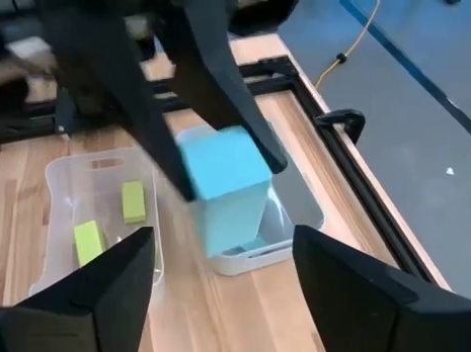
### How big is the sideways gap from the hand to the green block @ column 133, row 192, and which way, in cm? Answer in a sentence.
Taken left-right from the claw, the green block @ column 133, row 192 is located 10.3 cm to the left.

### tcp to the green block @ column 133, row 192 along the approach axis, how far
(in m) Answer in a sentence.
The forward offset of the green block @ column 133, row 192 from the gripper's fingertips along the gripper's pointing direction is 0.342 m.

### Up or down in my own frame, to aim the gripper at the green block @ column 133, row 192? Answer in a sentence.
For pointing at the green block @ column 133, row 192, the required vertical shift in the end effector's frame is down.

